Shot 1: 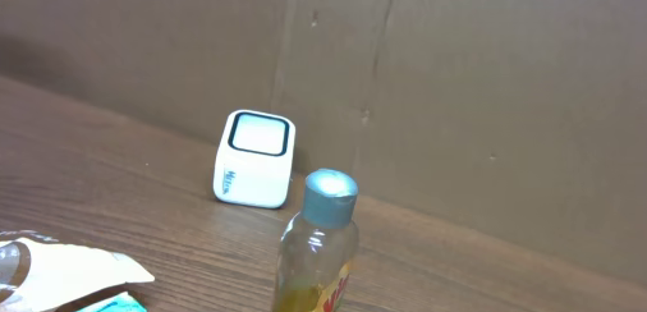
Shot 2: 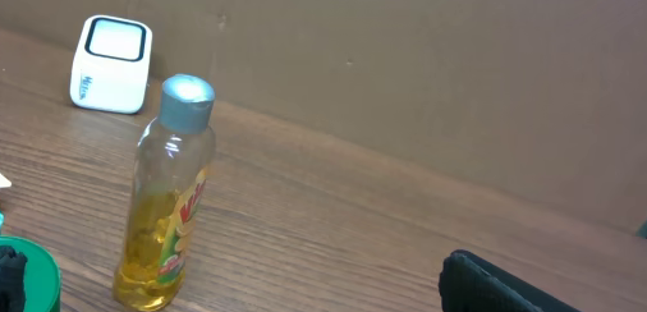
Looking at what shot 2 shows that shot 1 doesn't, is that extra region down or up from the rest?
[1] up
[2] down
2
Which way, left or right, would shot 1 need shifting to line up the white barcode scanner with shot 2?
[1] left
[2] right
1
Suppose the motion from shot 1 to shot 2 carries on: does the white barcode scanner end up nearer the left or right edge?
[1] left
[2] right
1
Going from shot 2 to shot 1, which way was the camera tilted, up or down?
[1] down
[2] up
2
